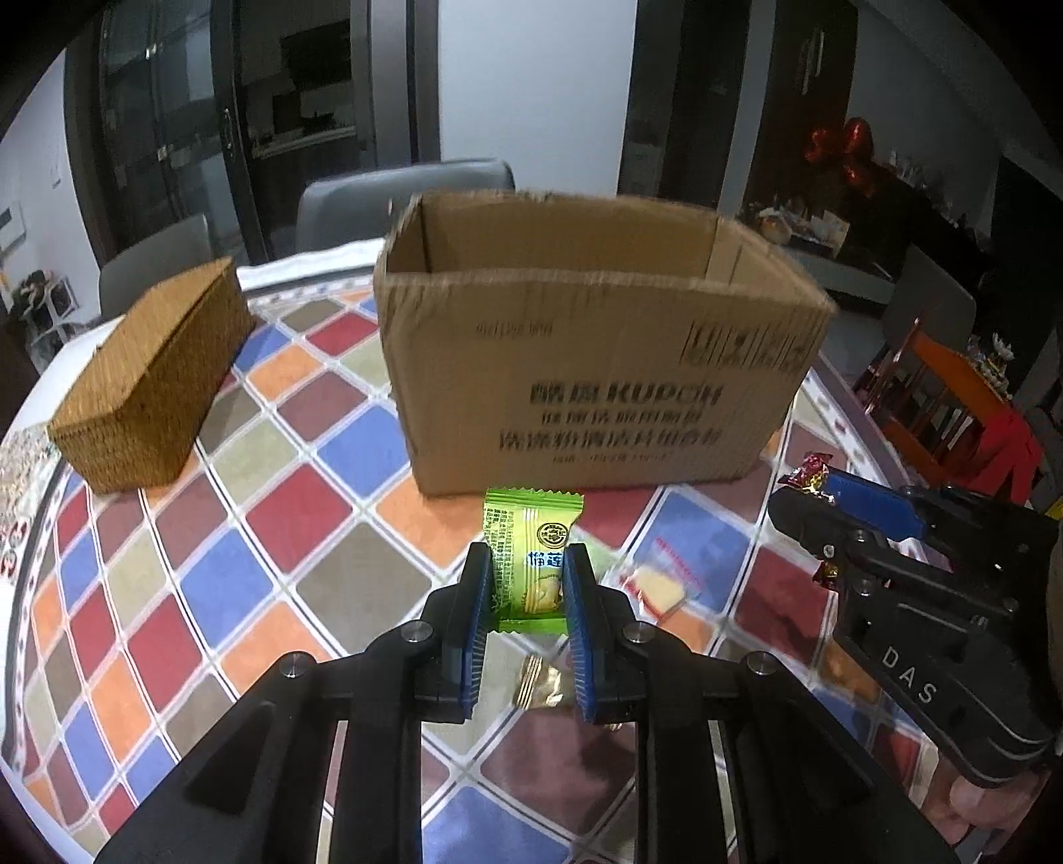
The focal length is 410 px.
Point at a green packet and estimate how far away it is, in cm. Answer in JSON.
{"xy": [525, 523], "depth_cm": 12.1}
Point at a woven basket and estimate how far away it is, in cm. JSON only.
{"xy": [193, 349], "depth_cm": 28.0}
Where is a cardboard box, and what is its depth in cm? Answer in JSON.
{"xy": [566, 343], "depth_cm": 17.2}
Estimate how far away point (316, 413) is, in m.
0.310
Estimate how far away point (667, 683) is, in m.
0.060
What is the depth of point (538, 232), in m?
0.264
